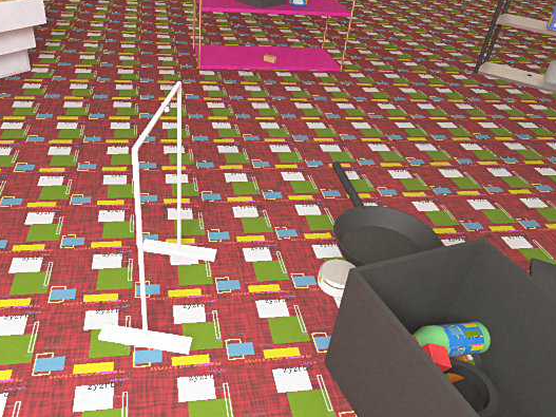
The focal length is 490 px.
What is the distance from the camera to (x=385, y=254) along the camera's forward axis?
43.78 inches

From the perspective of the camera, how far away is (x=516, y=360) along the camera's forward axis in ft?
2.631

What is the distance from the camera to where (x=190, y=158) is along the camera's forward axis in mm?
1370

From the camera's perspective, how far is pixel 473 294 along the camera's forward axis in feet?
2.823

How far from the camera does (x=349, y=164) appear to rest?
1449mm

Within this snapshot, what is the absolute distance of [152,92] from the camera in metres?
1.727

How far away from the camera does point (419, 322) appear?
0.890 metres

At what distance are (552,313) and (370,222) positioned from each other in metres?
0.509

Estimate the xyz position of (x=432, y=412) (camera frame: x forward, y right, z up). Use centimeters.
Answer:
(60.8, 18.6, -24.8)

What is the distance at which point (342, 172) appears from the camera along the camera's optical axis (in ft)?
4.156

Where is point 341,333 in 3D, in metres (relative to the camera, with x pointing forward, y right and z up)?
(0.777, 0.099, -0.196)

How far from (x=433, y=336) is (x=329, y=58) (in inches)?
66.17

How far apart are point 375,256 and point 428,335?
13.58 inches

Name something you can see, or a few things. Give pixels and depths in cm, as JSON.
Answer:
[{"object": "can", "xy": [333, 277], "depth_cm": 98.3}, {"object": "bottle", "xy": [456, 338], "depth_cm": 78.7}, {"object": "pan", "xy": [378, 230], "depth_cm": 118.5}]
